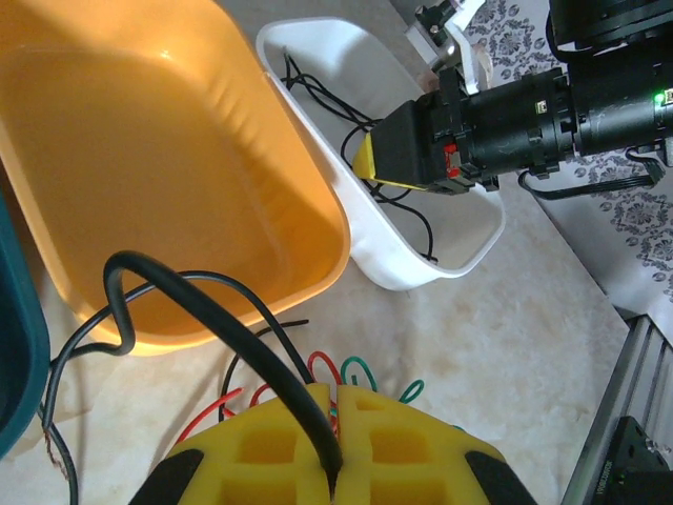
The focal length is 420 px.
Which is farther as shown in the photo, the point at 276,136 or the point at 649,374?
the point at 649,374

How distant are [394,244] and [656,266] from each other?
487 mm

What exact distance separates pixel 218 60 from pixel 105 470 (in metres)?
0.274

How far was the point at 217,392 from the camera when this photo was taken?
24.1 cm

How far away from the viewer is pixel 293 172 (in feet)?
0.927

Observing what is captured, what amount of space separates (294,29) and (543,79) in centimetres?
20.3

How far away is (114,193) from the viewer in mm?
258

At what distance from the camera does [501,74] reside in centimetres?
60.9

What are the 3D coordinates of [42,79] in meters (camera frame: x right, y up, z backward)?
(-0.185, 0.114, -0.264)

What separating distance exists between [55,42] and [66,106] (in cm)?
4.7

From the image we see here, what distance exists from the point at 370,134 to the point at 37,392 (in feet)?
0.811

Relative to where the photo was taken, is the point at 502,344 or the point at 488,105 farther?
the point at 502,344

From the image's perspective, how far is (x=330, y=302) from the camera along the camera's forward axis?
312 mm

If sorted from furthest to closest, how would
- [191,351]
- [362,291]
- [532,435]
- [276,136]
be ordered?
[532,435] > [362,291] > [276,136] > [191,351]

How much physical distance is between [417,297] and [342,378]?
0.113 metres

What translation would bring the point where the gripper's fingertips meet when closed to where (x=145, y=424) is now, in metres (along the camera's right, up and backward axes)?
(-0.097, -0.054, -0.121)

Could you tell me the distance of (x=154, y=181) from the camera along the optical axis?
275 millimetres

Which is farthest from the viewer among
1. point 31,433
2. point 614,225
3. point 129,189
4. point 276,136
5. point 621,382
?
point 614,225

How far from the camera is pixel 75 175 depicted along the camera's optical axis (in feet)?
0.817

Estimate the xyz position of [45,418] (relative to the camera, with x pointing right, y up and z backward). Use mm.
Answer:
(-129, -73, -185)

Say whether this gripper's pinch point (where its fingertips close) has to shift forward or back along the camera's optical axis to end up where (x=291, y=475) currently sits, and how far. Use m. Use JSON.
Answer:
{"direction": "back", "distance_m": 0.035}

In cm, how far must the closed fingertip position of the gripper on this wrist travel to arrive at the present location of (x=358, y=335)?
22.0

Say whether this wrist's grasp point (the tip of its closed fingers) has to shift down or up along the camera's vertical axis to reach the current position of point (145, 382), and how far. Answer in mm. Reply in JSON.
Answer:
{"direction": "down", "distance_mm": 35}

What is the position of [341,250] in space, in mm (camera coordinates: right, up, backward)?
(7, 3, -251)

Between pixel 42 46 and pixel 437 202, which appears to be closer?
pixel 42 46

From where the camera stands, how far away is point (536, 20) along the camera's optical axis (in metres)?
0.555

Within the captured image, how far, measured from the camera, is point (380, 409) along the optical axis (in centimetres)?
7.8
